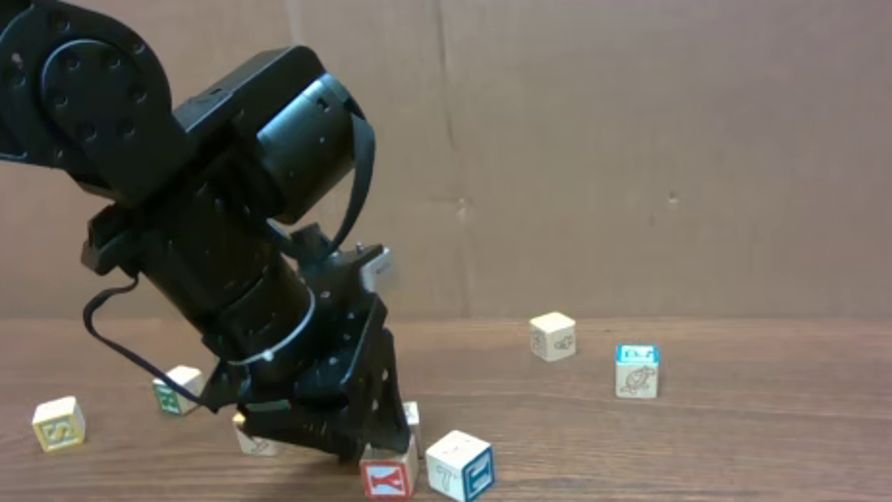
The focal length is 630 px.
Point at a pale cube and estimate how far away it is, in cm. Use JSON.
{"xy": [460, 452], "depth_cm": 39.0}
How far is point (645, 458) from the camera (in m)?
0.408
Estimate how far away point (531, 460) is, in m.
0.421
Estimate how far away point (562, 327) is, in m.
0.536
